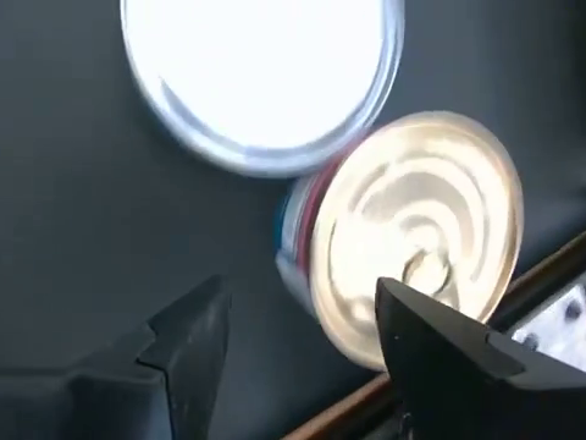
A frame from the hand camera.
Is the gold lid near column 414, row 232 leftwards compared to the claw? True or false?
False
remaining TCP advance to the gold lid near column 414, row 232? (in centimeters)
2.7
